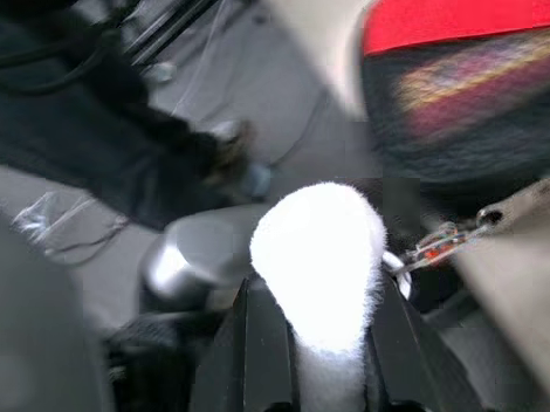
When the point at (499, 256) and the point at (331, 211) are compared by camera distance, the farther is the point at (499, 256).
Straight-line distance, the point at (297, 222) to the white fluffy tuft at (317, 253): 0.006 metres.
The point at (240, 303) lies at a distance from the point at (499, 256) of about 0.123 metres.
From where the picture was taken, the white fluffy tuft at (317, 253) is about 0.071 metres away.
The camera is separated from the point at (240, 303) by 0.075 metres.
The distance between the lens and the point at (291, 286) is 0.070 metres.
